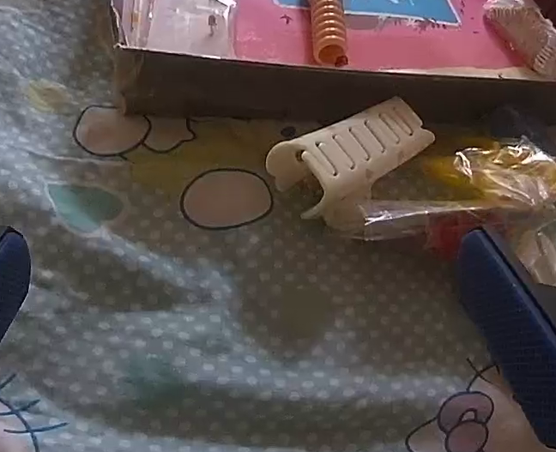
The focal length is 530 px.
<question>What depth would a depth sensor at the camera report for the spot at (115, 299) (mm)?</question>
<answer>177</answer>
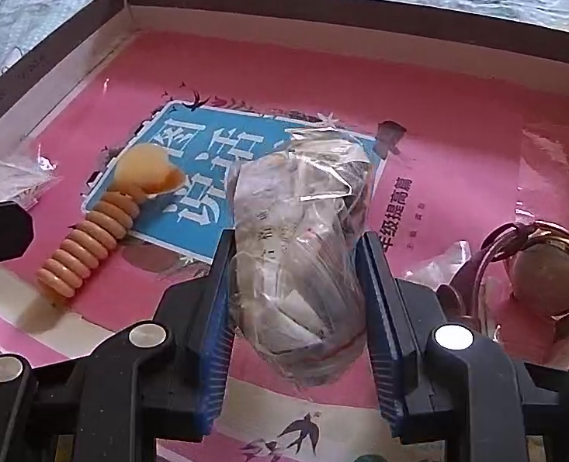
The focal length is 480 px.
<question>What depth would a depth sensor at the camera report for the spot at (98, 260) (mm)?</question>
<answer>186</answer>
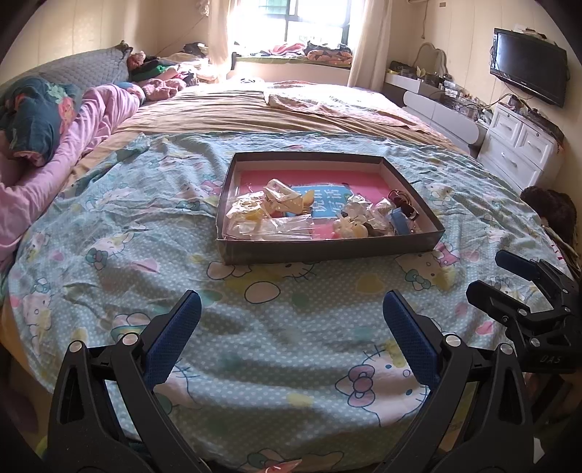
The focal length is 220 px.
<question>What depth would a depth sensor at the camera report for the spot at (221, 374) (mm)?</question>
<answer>156</answer>
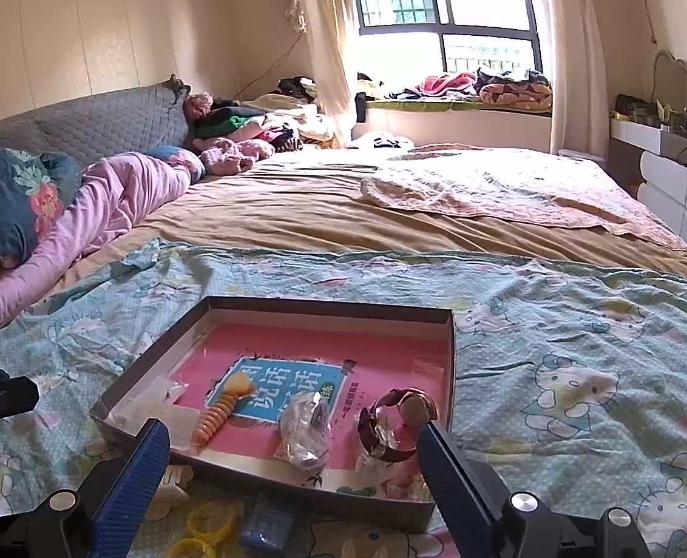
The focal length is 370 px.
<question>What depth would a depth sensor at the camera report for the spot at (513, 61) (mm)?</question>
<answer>2707</answer>
